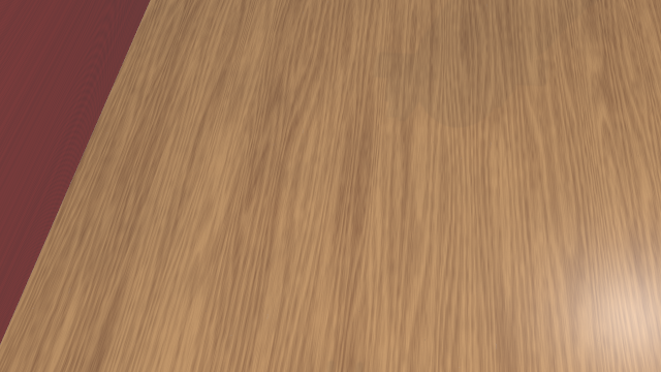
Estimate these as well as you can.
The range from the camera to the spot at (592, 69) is 0.368 m.
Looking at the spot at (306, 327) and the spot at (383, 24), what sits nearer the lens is the spot at (306, 327).
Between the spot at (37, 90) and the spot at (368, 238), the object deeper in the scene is the spot at (37, 90).
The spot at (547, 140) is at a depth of 0.343 m.
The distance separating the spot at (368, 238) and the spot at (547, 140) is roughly 0.166 m.
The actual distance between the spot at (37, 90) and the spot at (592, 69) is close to 0.714 m.
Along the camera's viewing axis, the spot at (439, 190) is 0.332 m out.
